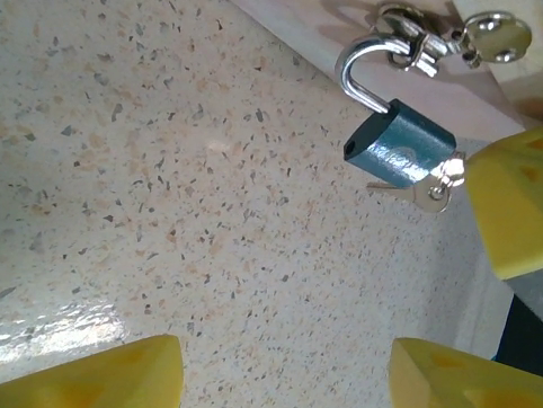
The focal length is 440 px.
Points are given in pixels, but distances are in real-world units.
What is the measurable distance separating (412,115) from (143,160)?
0.078 m

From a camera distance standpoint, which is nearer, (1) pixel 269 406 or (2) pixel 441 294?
(1) pixel 269 406

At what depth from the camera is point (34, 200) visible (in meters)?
0.107

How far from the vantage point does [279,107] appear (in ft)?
0.534

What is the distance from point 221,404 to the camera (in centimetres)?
18.1

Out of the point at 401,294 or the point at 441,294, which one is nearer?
the point at 401,294

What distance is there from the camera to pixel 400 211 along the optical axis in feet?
0.866

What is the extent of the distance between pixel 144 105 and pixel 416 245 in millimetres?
226

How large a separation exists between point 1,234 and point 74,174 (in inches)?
0.86

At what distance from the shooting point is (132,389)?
6.8 centimetres

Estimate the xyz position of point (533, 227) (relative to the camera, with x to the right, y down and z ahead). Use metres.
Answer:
(0.073, 0.006, 0.120)

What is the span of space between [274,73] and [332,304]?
12.8 cm

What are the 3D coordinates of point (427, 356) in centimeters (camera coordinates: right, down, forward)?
(2.8, 2.8, 7.9)

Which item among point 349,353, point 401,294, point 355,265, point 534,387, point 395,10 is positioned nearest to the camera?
point 534,387

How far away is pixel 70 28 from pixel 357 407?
0.277m

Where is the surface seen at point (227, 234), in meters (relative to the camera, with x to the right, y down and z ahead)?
(-0.016, 0.011, 0.159)

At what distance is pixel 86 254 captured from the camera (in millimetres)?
120

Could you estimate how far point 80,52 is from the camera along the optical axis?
106mm

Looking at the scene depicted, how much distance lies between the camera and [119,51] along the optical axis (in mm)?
113

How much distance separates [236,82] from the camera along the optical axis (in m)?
0.144

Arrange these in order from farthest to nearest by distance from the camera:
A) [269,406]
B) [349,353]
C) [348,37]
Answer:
1. [349,353]
2. [269,406]
3. [348,37]

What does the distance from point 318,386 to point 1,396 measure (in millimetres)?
200

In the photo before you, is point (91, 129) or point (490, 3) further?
point (91, 129)
